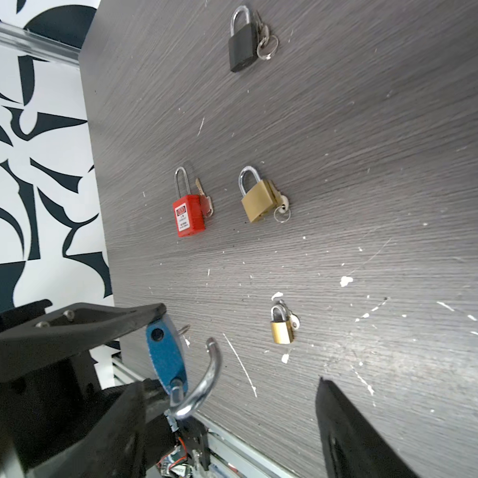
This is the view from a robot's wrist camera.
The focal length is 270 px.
Question: Should someone who says the red padlock @ column 187, row 210 appears right of the gripper in the wrist camera view be corrected?
Answer: yes

Question: Suppose a calibration error shifted a marker from the red padlock @ column 187, row 210 to the larger brass padlock @ column 262, row 200. In which direction is the shift, left or right?
Answer: right

